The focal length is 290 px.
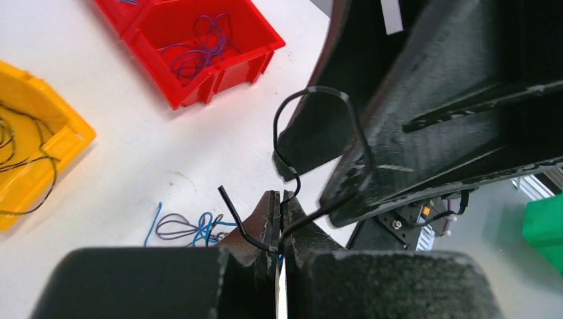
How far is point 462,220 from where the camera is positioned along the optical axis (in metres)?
0.520

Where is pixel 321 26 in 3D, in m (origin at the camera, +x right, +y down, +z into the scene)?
(0.074, -0.282, 0.593)

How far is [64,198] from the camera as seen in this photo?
29.2 centimetres

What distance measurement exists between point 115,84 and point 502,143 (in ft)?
1.329

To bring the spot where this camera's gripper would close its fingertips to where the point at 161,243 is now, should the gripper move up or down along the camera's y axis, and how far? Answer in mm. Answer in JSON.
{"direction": "down", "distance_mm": 69}

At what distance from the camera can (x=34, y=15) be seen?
357 millimetres

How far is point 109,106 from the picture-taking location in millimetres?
348

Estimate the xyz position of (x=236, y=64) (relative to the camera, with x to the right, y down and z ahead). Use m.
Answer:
(-0.061, -0.123, 0.359)

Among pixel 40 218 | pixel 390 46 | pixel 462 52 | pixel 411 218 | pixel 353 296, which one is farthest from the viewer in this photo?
pixel 411 218

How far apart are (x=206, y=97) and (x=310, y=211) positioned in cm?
21.0

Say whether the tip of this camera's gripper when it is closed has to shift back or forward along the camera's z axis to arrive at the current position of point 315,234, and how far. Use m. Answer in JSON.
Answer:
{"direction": "back", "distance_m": 0.062}

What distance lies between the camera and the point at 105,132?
13.18 inches

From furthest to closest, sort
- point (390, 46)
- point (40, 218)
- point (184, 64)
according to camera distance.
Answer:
point (184, 64) > point (40, 218) > point (390, 46)

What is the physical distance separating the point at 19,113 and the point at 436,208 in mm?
601

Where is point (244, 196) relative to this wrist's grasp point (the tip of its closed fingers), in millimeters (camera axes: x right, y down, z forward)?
(-51, 25, 224)

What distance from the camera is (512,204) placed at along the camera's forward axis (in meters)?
0.604

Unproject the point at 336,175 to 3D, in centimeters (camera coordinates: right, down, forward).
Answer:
(1.6, 0.4, 9.1)

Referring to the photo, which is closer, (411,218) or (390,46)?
(390,46)

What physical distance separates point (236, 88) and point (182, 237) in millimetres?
233

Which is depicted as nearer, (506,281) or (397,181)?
(397,181)

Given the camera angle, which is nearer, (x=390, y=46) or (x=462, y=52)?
(x=462, y=52)

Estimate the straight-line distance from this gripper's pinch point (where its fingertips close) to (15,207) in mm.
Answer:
249

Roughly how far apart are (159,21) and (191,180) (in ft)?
0.687

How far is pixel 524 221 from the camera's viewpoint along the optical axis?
1.956 feet

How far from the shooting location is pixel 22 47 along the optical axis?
33.5 centimetres

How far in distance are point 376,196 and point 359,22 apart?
88 mm

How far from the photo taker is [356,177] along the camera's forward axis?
0.087 m
